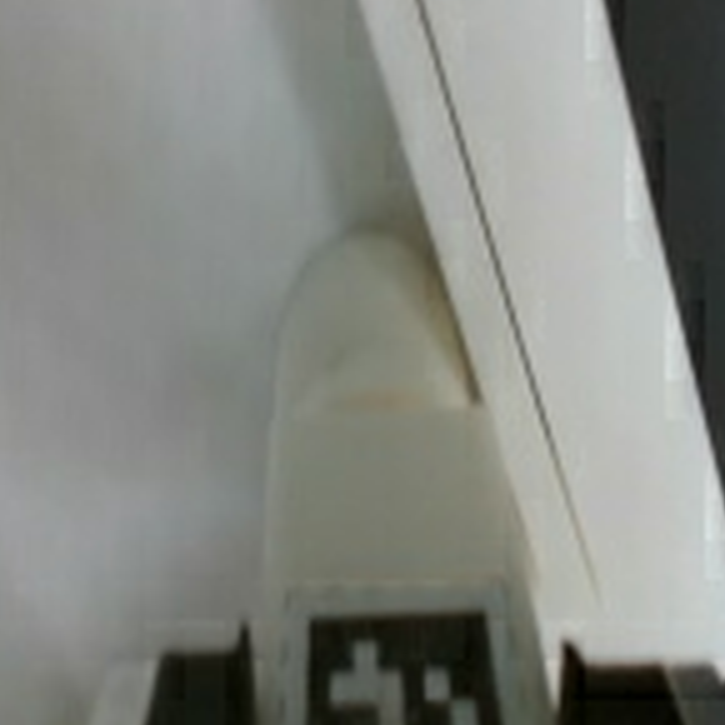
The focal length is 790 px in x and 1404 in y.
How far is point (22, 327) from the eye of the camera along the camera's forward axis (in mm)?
137

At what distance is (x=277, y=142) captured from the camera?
0.131 m

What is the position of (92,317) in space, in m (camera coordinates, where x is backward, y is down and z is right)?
(-0.137, -0.004, -0.047)

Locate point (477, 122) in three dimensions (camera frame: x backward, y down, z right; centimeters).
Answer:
(-10.4, -1.8, 1.5)

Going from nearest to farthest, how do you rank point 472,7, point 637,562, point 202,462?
point 472,7, point 637,562, point 202,462

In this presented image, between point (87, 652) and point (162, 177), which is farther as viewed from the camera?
point (87, 652)

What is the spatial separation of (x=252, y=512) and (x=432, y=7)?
0.231ft

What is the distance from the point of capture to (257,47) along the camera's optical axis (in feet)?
0.415

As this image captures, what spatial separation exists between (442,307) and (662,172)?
4.5 centimetres

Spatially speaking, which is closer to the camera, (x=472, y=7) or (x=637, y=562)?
(x=472, y=7)

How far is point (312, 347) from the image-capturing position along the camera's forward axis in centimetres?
12.0

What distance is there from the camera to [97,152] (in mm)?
130

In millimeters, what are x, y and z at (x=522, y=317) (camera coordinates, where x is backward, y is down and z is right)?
(-112, -4, 23)

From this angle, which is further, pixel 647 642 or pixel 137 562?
pixel 137 562

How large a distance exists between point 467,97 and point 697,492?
52 mm

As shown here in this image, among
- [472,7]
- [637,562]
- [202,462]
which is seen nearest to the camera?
[472,7]

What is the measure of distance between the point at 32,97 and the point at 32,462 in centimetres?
3.9

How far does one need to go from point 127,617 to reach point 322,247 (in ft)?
0.188

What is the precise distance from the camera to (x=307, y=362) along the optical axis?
119 mm

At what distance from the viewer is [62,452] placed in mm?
144

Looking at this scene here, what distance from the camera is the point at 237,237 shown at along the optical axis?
0.135 meters

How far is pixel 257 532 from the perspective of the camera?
0.150 m

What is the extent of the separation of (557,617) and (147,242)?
0.249 ft
